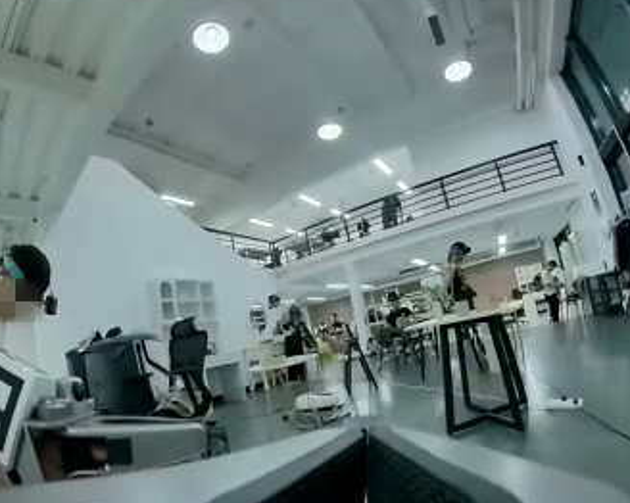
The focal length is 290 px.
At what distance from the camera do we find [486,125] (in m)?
5.424

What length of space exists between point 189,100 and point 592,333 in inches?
303.72

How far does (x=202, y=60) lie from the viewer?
453.8cm

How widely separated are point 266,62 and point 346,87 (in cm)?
167.4

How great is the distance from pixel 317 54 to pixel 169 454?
230.55 inches

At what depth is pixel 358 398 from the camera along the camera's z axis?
287.2cm

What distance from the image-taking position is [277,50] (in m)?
4.600

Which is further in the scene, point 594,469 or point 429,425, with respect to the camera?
point 429,425

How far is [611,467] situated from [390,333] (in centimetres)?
394.9

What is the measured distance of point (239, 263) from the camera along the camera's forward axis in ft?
18.262

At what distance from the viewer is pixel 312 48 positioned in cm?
463.3

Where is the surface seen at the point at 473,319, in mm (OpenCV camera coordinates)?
(943, 403, 1519)

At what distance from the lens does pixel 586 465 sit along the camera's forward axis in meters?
0.686

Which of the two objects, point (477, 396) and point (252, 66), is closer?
point (477, 396)

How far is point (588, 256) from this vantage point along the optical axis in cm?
383.2

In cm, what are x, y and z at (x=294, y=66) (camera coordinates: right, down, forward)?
(-47.0, -338.4, 494.8)

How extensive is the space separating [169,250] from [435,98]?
19.103ft

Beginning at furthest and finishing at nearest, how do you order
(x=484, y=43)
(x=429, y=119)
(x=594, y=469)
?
1. (x=429, y=119)
2. (x=484, y=43)
3. (x=594, y=469)

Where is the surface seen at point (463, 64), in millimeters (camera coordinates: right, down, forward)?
(2413, -3351, 4166)

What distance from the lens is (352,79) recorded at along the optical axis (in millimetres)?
5340

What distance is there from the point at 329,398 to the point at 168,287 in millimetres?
2781

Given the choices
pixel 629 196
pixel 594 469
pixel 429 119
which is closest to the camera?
pixel 594 469

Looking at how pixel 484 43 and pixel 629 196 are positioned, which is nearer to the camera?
pixel 629 196
